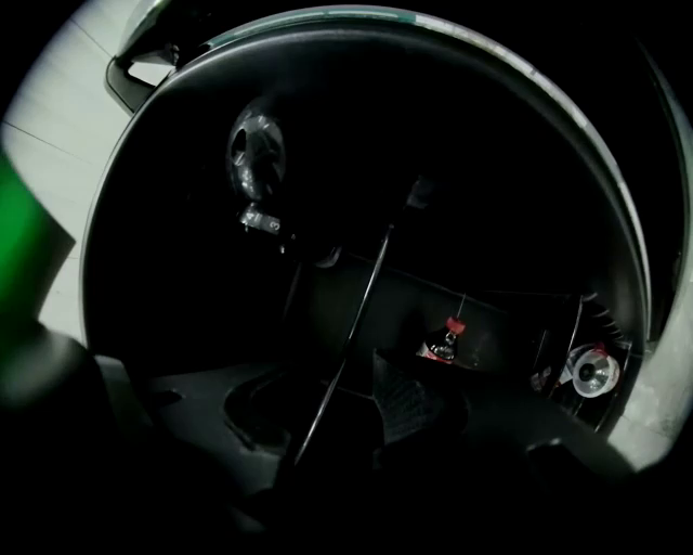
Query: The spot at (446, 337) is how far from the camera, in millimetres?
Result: around 231 mm
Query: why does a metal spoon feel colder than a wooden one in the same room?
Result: Metal conducts heat away from your hand faster than wood does, so it feels colder at the same temperature.
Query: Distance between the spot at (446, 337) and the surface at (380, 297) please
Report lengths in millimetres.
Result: around 131 mm
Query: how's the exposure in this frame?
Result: It's very underexposed, with most of the middle lost in near-black shadow.
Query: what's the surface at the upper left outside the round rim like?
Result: It's pale with thin dark lines running across it, a bit like tile or panel seams.
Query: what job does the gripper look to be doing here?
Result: It seems to be reaching into or looking inside a dark round container with a few items in it, though the exact task isn't clear.
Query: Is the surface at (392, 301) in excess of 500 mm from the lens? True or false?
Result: false
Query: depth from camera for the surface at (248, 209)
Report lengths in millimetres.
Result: around 84 mm
